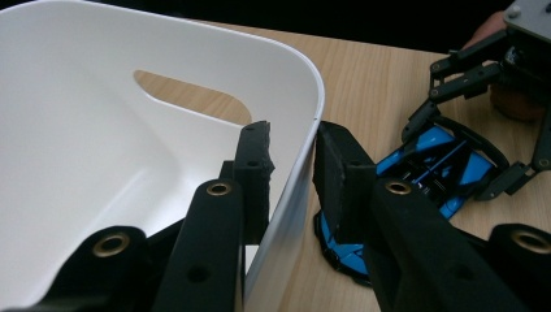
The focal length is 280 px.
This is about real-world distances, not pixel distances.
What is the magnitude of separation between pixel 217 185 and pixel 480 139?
8.63 inches

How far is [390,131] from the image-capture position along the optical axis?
0.27 meters

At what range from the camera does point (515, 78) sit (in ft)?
0.67

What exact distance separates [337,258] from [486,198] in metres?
0.12

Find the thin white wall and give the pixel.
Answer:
(295, 176)

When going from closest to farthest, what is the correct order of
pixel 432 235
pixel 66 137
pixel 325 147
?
pixel 432 235
pixel 325 147
pixel 66 137

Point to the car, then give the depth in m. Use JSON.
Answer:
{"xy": [441, 161], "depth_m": 0.209}

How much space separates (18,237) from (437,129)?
30.6 cm

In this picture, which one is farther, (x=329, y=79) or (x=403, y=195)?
(x=329, y=79)

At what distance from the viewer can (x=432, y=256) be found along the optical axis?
5.4 centimetres

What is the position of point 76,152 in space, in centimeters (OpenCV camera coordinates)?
(-13.9, -0.2, 19.5)

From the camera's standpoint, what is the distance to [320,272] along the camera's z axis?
20.1 centimetres

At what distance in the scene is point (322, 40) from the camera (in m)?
0.35

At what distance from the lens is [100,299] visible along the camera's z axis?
0.155ft

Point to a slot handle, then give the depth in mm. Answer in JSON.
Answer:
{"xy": [189, 98], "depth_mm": 305}

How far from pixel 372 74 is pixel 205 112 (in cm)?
18.7

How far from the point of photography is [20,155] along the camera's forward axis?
0.17 m

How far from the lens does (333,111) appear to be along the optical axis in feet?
0.94

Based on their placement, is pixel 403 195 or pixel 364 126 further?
pixel 364 126

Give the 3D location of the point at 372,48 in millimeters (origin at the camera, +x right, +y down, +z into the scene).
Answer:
(117, -130, 339)
